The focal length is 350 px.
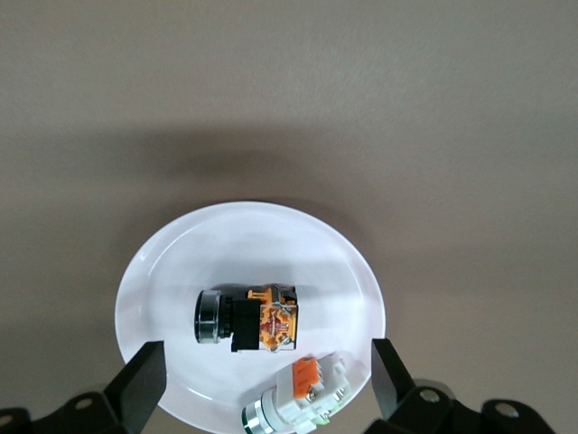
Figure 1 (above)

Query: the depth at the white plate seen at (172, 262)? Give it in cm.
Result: 23.9
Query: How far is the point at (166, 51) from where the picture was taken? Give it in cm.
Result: 20.7
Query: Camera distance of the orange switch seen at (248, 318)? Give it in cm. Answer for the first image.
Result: 22.7
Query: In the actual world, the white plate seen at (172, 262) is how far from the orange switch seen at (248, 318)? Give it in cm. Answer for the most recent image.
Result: 6.5
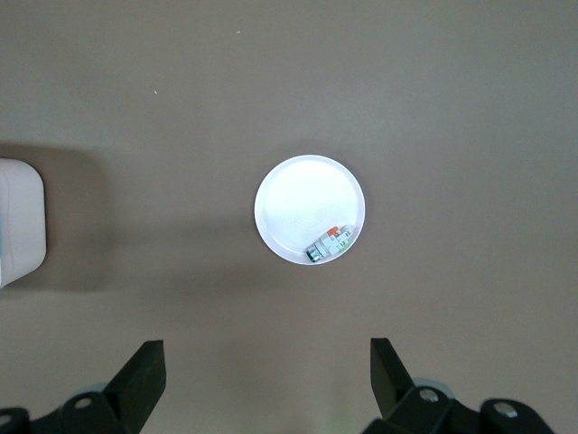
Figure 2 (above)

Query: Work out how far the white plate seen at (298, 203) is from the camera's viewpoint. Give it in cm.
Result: 59.7
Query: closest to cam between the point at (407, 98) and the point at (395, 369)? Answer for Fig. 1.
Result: point at (395, 369)
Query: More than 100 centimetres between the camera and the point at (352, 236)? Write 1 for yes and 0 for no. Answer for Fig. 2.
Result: 0
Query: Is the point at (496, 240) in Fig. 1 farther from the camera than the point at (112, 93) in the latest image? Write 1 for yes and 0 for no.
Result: 0
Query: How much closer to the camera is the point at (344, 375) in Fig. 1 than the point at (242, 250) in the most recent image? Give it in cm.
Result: 35.7
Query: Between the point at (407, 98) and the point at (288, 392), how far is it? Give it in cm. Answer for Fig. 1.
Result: 21.4
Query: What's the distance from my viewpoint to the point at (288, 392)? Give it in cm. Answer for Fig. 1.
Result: 24.8
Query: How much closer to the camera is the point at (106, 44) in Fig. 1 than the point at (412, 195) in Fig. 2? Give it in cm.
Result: 39.1
